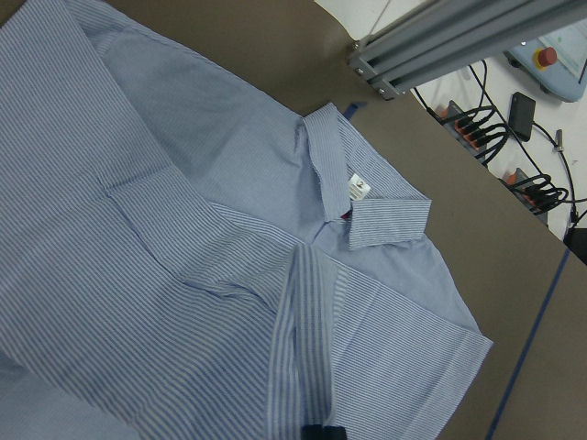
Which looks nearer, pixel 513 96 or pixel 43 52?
pixel 43 52

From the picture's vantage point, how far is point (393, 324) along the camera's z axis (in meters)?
0.474

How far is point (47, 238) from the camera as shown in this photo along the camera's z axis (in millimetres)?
311

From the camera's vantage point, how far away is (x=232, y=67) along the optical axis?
1.293 feet

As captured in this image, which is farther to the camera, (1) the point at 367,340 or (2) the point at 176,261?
(1) the point at 367,340

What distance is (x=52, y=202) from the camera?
0.322 metres

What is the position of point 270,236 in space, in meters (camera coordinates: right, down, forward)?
(-0.023, 0.014, 0.409)

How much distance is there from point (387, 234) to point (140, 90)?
0.919ft

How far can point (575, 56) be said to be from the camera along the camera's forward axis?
727 millimetres

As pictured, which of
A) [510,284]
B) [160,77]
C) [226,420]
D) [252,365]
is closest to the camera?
[226,420]

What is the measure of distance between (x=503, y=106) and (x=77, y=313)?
0.673 meters

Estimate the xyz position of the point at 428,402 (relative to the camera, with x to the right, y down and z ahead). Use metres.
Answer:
(0.155, 0.208, 0.490)

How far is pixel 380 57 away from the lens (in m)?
0.413

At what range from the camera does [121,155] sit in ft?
1.154

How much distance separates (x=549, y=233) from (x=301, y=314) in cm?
54.2

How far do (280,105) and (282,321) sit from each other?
0.276 m

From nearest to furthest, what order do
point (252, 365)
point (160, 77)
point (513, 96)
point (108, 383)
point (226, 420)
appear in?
point (226, 420) < point (252, 365) < point (108, 383) < point (160, 77) < point (513, 96)

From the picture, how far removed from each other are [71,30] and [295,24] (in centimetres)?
20.2

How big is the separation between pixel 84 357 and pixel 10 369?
8.5cm

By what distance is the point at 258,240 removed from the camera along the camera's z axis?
39.6 centimetres

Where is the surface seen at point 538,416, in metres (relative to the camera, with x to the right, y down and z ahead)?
(0.337, 0.268, 0.584)

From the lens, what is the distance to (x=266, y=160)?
0.407m

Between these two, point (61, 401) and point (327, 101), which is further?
point (327, 101)
